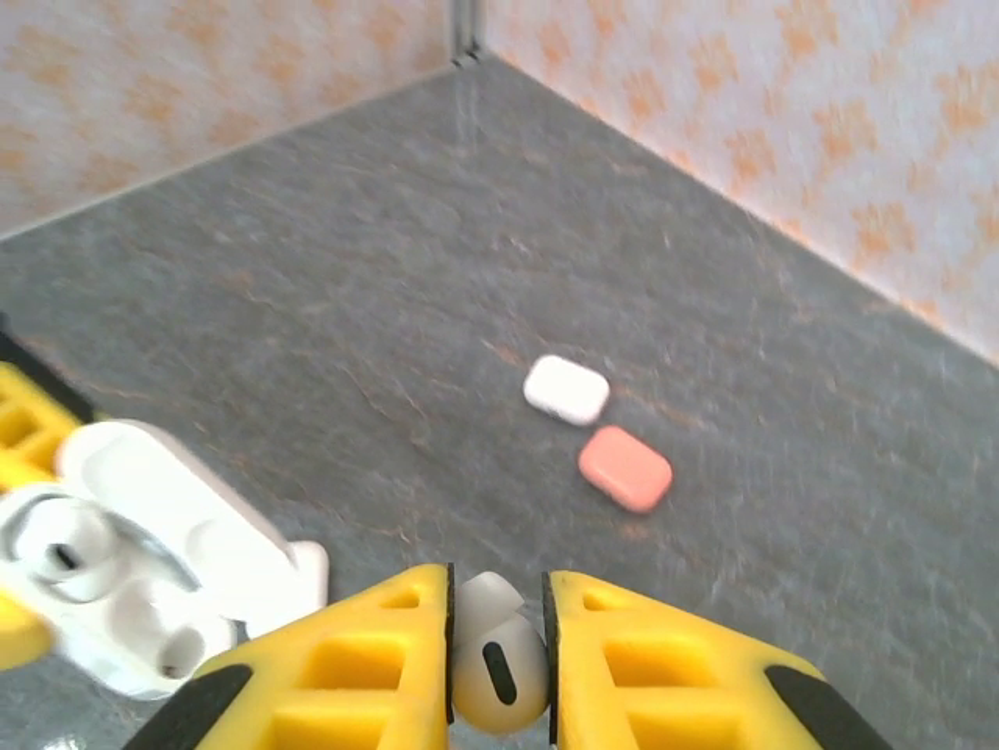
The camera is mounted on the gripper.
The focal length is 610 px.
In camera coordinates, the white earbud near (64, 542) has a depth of 12.1 centimetres.
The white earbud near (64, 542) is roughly 2.2 centimetres across.
